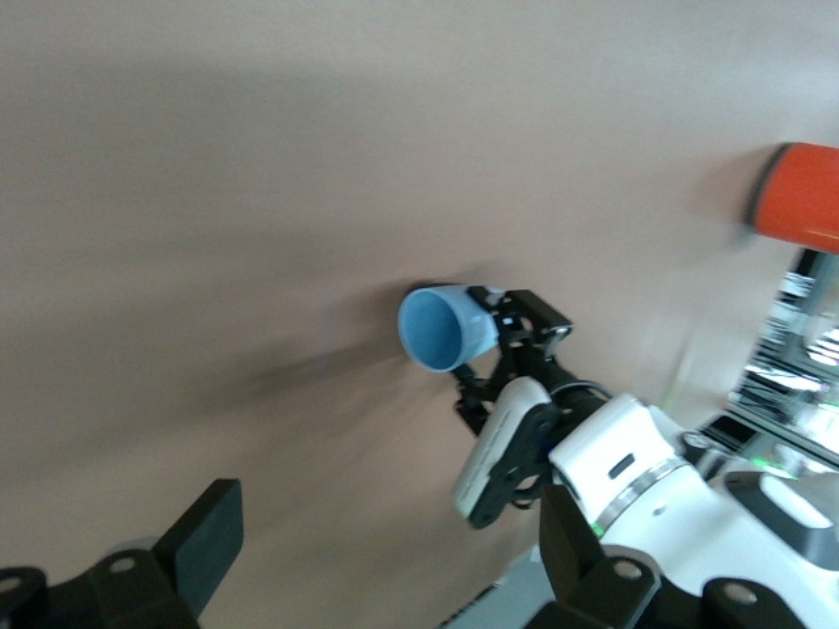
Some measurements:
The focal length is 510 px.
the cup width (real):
3.3 in
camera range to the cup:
19.3 in
